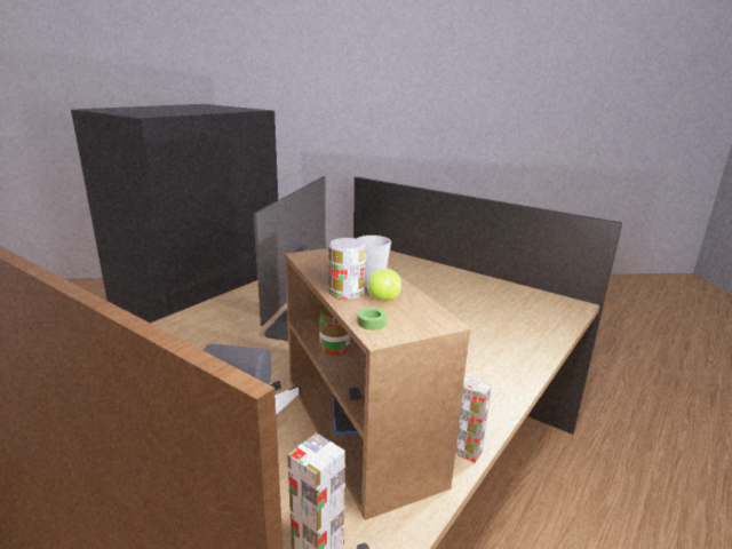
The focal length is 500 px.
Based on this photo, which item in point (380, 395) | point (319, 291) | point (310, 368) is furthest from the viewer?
point (310, 368)

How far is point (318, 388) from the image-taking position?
133.9cm

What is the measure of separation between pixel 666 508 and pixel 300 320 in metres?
1.514

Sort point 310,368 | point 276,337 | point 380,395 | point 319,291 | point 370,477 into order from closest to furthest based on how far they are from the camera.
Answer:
point 380,395, point 370,477, point 319,291, point 310,368, point 276,337

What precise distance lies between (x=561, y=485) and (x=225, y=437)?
5.815 ft

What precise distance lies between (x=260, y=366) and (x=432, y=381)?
32.2 centimetres

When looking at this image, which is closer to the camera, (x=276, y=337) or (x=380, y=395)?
(x=380, y=395)

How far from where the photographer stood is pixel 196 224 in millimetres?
2193

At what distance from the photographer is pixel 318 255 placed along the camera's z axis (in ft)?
4.065

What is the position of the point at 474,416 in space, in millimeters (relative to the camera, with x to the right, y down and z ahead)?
(234, 308, 1078)

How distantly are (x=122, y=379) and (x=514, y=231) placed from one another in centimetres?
173.0

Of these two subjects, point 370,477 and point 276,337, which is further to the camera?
point 276,337

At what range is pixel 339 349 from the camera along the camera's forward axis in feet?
3.745

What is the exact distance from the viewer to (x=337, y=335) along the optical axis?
1.127m

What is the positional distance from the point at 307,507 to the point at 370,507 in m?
0.185

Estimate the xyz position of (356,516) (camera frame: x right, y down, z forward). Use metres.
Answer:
(-0.019, 0.475, 0.977)

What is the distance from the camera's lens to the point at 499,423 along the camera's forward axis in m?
1.246

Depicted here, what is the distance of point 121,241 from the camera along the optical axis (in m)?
2.245

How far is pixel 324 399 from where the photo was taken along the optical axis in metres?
1.293

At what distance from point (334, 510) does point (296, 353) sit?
54.8cm

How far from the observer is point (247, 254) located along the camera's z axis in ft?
8.147

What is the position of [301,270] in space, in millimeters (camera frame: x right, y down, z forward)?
(-149, -9, 1145)

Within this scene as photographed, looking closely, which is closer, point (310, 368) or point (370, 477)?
point (370, 477)
